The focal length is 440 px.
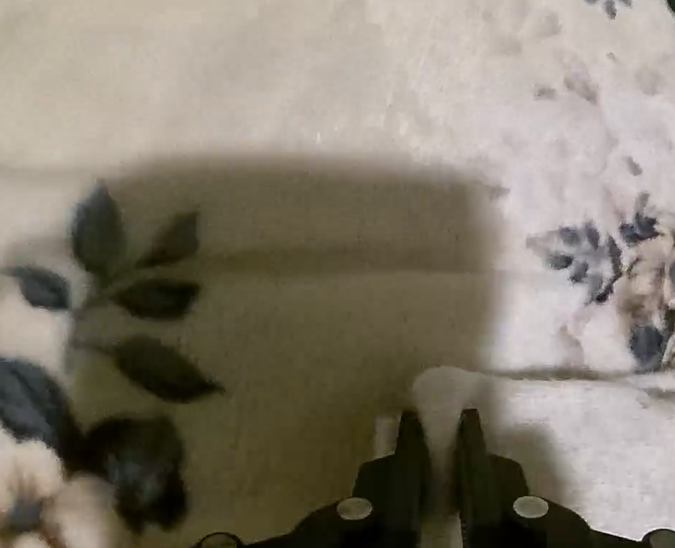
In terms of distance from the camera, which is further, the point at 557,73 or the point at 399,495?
the point at 557,73

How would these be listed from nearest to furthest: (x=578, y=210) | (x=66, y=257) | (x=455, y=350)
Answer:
(x=66, y=257) → (x=455, y=350) → (x=578, y=210)

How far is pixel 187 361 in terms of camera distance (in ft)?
0.342

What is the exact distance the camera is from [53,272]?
0.323 feet

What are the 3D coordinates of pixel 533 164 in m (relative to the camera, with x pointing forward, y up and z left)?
(0.149, 0.042, -0.071)

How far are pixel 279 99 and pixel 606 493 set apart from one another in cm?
17.6

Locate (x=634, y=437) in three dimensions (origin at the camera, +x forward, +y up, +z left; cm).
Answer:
(13.4, -6.3, -11.2)

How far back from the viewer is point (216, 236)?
0.113m

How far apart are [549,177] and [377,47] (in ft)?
0.262

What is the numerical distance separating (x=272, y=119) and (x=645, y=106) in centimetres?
19.9

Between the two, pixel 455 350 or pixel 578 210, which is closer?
pixel 455 350

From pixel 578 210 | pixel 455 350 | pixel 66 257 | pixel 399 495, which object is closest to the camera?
pixel 399 495

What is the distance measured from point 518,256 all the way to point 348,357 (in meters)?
0.067

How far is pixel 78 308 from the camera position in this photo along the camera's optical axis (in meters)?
0.099

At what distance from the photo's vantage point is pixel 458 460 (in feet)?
0.321

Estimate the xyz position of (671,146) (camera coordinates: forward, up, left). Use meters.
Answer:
(0.186, 0.076, -0.179)

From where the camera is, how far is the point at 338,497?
4.14 inches

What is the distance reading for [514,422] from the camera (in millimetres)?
123

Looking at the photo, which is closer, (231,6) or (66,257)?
(66,257)

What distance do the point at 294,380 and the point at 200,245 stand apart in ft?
0.137

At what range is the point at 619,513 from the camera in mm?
124

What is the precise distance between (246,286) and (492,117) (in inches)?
4.18

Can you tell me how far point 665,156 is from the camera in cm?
18.1
